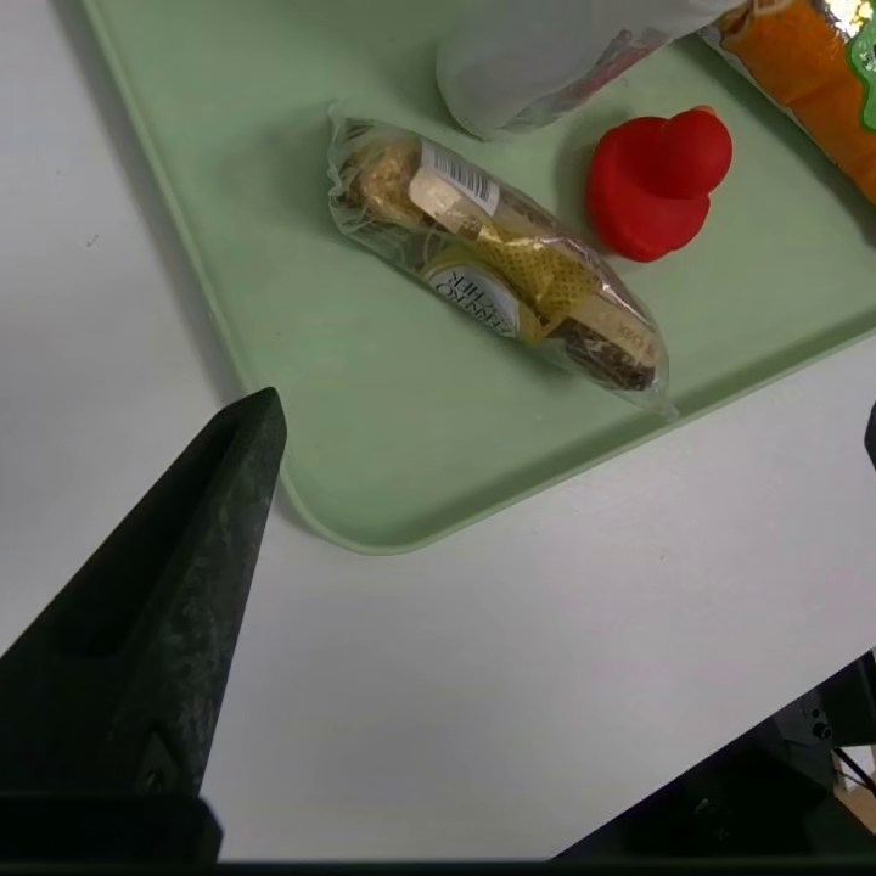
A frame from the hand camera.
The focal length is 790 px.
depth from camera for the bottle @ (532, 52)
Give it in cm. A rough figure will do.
approx. 20 cm
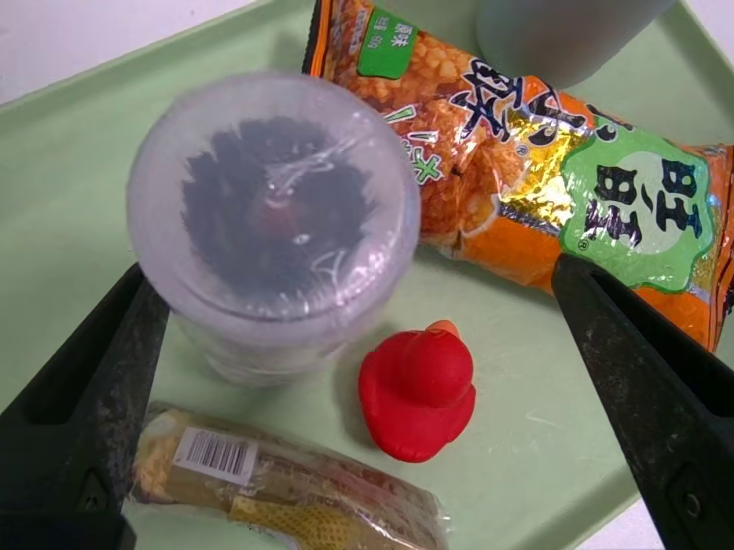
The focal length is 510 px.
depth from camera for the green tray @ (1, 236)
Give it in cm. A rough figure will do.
approx. 21 cm
